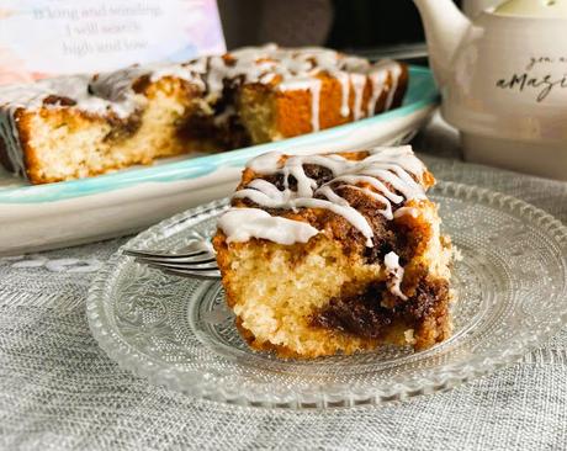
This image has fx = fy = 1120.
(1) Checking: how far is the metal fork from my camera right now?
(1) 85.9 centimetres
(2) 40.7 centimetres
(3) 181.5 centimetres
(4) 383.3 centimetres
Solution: 2
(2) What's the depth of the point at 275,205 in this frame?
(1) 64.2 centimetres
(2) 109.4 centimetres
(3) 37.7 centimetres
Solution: 3
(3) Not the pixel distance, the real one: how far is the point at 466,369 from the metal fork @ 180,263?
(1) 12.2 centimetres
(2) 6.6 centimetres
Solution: 1
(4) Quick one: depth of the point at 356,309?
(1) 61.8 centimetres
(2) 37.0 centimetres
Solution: 2
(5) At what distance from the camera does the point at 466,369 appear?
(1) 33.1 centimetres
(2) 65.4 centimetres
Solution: 1
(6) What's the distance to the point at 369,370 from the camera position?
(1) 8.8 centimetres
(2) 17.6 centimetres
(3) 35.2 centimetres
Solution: 3
